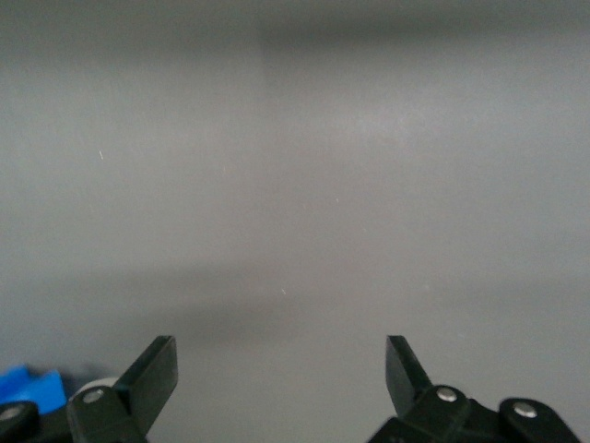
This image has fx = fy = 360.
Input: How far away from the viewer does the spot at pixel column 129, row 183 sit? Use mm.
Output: 453 millimeters.
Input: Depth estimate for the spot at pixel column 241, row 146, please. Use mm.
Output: 448 millimeters.
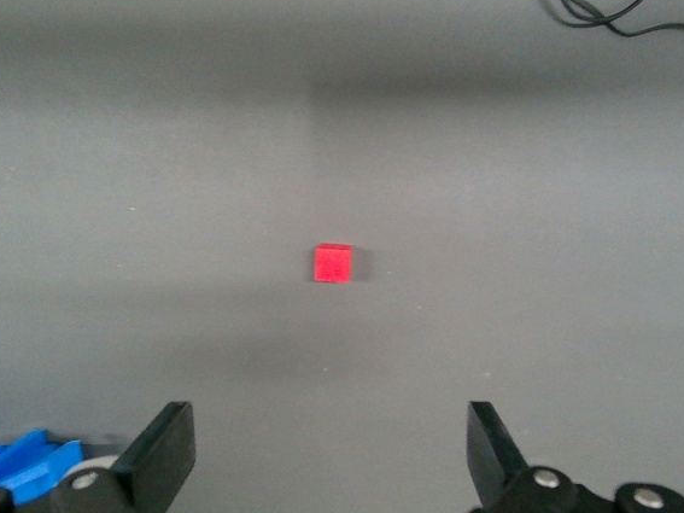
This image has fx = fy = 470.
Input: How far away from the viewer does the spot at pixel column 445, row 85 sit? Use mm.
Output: 495 millimeters.
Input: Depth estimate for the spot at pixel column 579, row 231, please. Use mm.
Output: 509 millimeters.
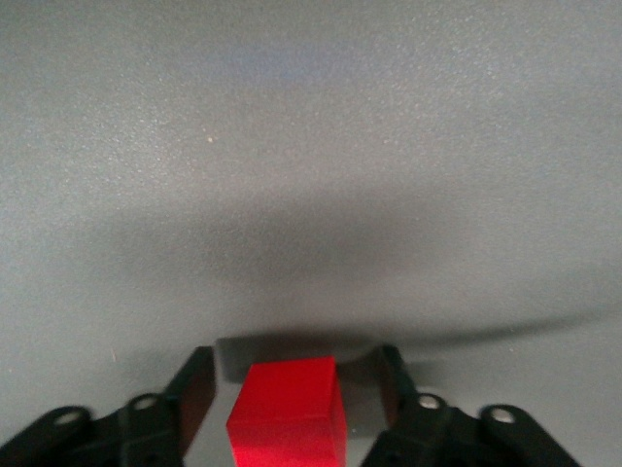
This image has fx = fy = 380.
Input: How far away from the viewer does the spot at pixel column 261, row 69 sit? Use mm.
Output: 127 millimeters.
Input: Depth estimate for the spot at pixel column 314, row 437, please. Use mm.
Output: 115 millimeters.
